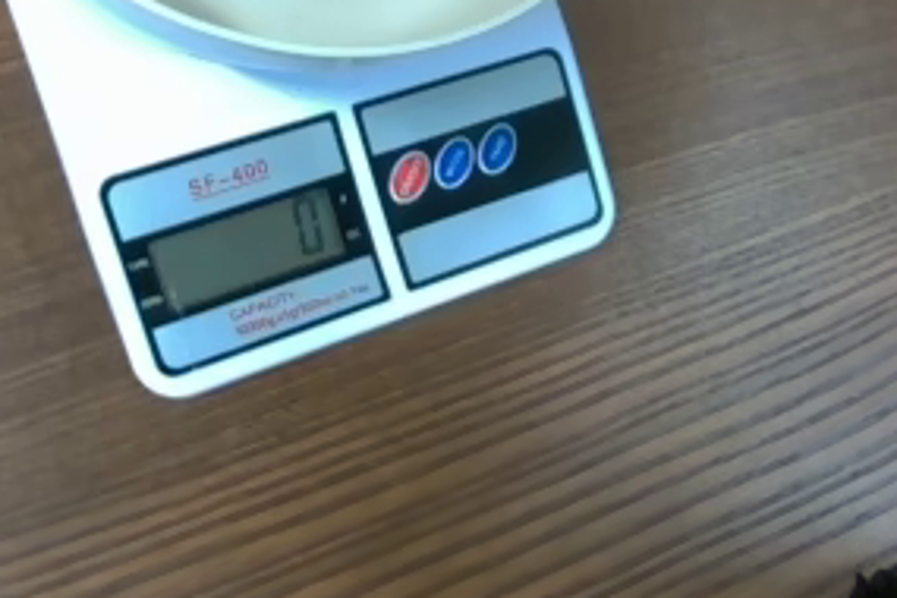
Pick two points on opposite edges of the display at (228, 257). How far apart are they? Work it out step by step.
Real size ≈ 5.2 cm
Edge pixels: (160, 280), (339, 220)
Apparent size = √((339 - 160)² + (280 - 220)²) = 189 px
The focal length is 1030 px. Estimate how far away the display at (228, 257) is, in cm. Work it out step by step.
Distance from the camera = focal length · real size / apparent size = 1030 · 5.2 / 189 = 28.3 cm
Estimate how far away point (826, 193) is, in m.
0.36
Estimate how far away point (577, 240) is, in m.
0.31
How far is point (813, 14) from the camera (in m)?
0.36
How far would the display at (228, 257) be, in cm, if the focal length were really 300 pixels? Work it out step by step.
Distance from the camera = focal length · real size / apparent size = 300 · 5.2 / 189 = 8.3 cm
